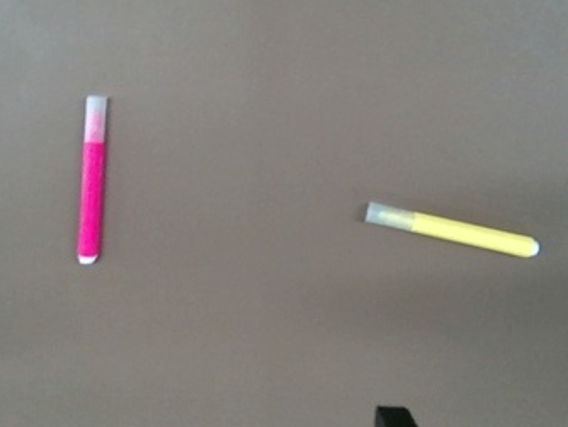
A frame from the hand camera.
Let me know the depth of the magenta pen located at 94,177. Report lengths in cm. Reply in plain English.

The magenta pen located at 94,177 sits about 50.4 centimeters away.

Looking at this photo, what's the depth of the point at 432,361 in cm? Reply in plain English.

Approximately 54.4 centimeters.

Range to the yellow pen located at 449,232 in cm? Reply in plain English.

About 51.6 centimeters.

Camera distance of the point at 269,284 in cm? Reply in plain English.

53.0 centimeters.

